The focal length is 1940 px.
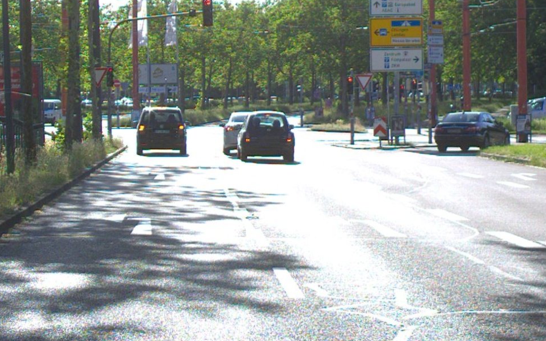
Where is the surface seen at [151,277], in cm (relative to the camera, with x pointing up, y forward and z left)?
(-97, 1763, 110)

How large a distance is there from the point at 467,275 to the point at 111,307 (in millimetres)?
4574

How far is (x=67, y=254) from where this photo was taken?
66.0ft

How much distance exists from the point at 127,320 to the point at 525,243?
958 centimetres

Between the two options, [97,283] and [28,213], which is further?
[28,213]

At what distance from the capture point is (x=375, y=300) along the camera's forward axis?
51.7ft

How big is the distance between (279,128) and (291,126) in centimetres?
36

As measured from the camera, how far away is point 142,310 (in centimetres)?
1481

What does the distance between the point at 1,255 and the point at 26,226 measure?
4.09 m

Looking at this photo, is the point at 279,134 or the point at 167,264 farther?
the point at 279,134

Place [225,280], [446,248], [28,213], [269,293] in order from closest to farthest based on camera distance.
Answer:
[269,293], [225,280], [446,248], [28,213]

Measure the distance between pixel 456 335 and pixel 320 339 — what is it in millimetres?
1032

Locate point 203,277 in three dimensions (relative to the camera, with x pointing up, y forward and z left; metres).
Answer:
(-0.97, 17.65, 0.63)

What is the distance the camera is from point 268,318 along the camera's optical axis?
14.2m

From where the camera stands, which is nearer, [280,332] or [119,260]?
[280,332]

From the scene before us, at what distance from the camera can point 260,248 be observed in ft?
70.1

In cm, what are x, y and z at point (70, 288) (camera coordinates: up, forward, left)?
(-100, 1650, 172)

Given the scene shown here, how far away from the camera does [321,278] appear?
17.6 m

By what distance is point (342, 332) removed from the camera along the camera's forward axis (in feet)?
43.8

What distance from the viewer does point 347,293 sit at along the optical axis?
640 inches

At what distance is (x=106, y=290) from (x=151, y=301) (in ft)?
3.26

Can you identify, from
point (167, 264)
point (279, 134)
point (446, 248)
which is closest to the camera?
point (167, 264)

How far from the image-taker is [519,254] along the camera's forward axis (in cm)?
2079
